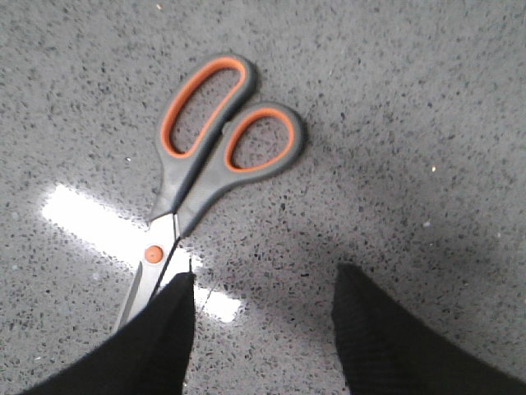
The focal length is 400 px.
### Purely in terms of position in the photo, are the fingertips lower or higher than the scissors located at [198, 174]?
lower

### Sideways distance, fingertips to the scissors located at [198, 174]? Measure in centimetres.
3.7 to the left

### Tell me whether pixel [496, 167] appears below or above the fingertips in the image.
above

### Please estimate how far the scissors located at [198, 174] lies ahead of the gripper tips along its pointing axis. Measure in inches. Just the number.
4.5

